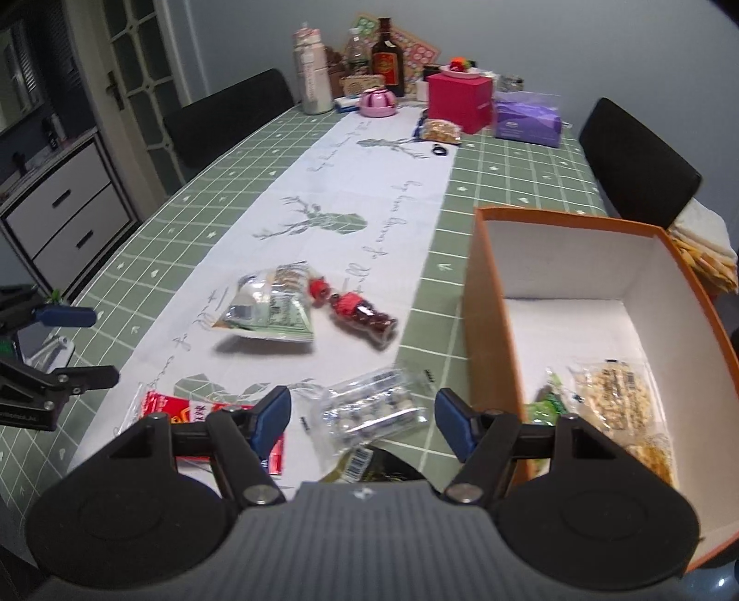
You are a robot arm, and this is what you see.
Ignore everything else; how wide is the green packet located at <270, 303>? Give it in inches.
3.3 in
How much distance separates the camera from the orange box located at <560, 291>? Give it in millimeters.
333 mm
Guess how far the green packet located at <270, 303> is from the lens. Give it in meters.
0.321 m
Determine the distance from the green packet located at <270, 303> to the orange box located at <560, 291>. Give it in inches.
11.9 in
